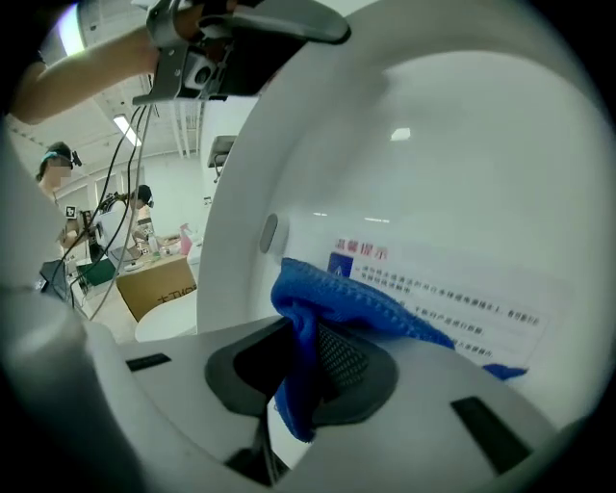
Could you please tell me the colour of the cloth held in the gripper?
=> Bright blue
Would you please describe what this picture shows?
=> A gripper holds a blue cloth against a glossy white curved surface with a printed label, while people and a cardboard box can be seen in the room behind.
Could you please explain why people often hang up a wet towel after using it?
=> Hanging it up lets air reach it so that it dries faster and is less likely to smell musty.
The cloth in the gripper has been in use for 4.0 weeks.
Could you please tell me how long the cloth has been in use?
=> The cloth has been in use for 4.0 weeks.
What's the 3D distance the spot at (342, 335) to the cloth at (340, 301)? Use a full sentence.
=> Measured point to point, the spot at (342, 335) and the cloth at (340, 301) are 22 millimeters apart.
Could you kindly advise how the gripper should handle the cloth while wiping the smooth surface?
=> Keep a firm grip on the cloth and press it gently so that the hard gripper jaws don't scratch the surface.
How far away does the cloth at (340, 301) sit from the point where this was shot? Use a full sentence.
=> The camera sees the cloth at (340, 301) at a depth of 91 millimeters.
